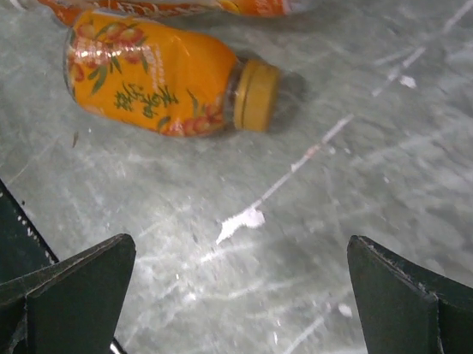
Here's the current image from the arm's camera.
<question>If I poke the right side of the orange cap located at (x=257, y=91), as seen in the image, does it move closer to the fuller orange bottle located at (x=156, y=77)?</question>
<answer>yes</answer>
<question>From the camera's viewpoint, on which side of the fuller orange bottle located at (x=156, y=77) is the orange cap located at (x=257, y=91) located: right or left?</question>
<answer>right</answer>
